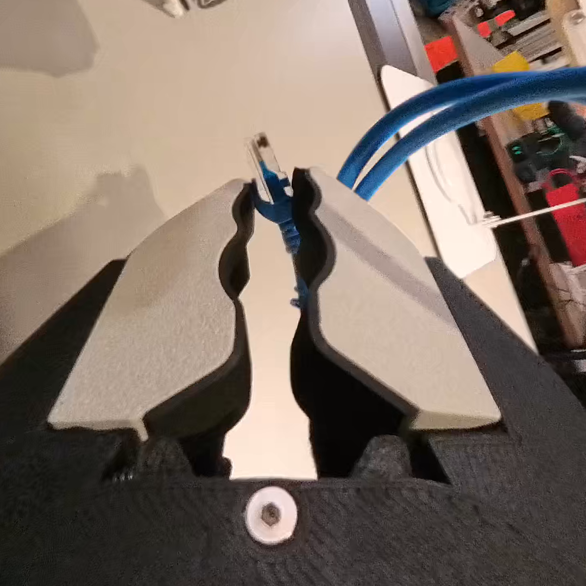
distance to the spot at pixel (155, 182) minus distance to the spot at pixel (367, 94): -184 millimetres.
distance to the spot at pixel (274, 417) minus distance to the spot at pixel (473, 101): 124 millimetres.
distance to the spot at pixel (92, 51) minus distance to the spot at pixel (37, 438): 112 millimetres.
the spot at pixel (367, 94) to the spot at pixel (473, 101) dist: 312 millimetres.
